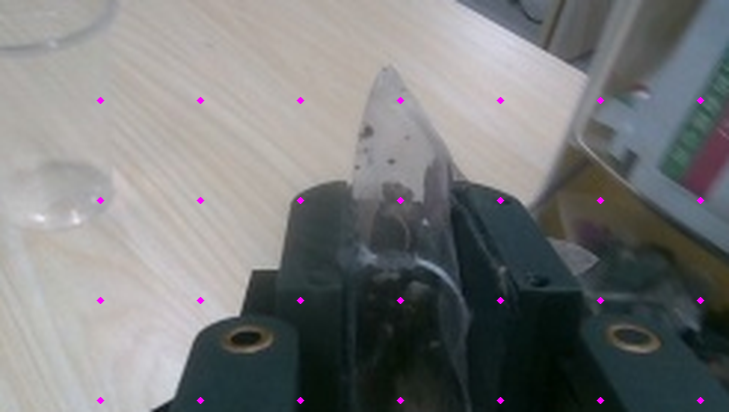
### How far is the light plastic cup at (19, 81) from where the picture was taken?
21.3 centimeters

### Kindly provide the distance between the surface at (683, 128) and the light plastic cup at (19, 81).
20.3 centimeters

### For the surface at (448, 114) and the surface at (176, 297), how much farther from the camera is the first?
12.6 centimeters

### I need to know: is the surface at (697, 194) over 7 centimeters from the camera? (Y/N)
Y

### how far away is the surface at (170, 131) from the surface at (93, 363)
13.8 centimeters

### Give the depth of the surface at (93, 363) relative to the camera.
22.9 centimeters

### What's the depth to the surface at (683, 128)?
15.6 centimeters

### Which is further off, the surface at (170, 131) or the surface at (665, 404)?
the surface at (170, 131)

